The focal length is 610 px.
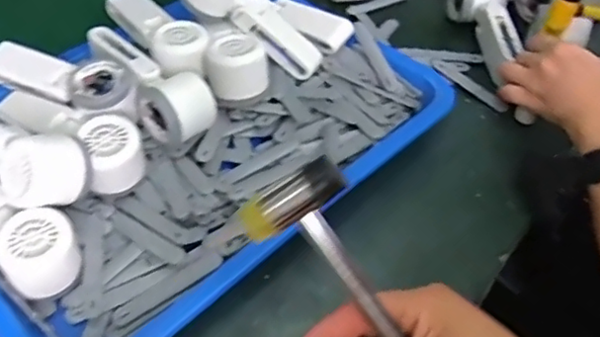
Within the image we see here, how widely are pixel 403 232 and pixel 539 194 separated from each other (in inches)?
4.70

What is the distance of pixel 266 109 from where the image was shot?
0.61 m

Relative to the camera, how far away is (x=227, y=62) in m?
0.57

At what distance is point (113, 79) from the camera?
0.54 meters

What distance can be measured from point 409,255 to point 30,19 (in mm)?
1480

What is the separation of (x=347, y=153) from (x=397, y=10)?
322mm

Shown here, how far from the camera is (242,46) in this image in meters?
0.57

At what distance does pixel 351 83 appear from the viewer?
65.1 centimetres

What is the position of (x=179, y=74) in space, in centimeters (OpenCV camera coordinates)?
(-11.1, -8.6, 54.9)

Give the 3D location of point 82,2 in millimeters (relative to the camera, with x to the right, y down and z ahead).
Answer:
(-623, -476, 1674)

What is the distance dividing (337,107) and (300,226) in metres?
0.30

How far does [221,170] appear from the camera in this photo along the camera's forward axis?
57.6cm

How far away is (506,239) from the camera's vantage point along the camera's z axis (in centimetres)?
54.8

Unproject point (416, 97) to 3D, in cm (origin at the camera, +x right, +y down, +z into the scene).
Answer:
(11.9, -7.4, 64.6)

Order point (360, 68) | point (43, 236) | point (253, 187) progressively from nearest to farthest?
1. point (43, 236)
2. point (253, 187)
3. point (360, 68)

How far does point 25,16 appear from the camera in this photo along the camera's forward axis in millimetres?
1640

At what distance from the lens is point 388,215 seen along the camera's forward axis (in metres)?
0.57

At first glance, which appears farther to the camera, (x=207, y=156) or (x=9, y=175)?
(x=207, y=156)

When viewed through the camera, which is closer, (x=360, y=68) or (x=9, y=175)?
(x=9, y=175)

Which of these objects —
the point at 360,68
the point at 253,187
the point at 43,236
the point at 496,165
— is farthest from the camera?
the point at 360,68

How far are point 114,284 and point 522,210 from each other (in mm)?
352

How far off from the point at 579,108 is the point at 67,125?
0.46 meters
